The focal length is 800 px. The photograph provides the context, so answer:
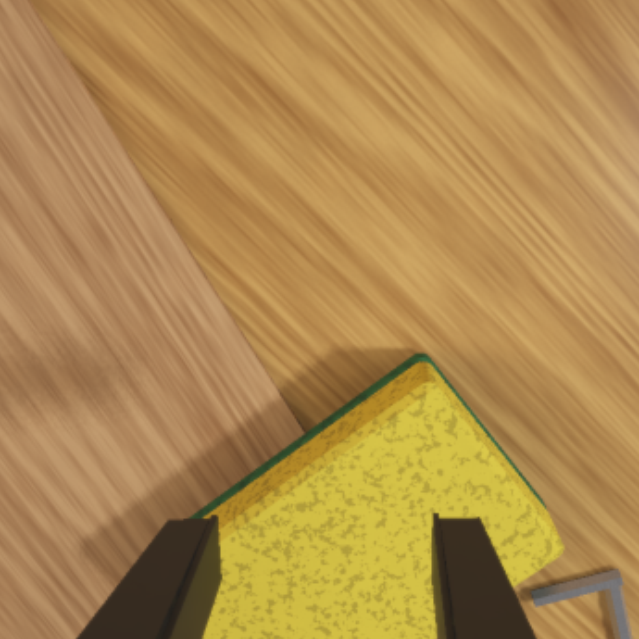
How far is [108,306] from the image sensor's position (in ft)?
0.683

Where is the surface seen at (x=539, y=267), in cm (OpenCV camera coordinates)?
(5.7, -1.3, 20.3)

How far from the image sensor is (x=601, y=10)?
18.5 centimetres

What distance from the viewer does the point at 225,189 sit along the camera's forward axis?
201mm

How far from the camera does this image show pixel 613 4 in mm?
184

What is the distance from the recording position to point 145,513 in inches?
8.86

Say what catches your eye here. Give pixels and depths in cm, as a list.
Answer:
- sponge (358,543): 19.8 cm

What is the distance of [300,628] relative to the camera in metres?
0.205

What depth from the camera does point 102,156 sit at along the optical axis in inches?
7.77

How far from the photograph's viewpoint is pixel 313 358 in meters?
0.213
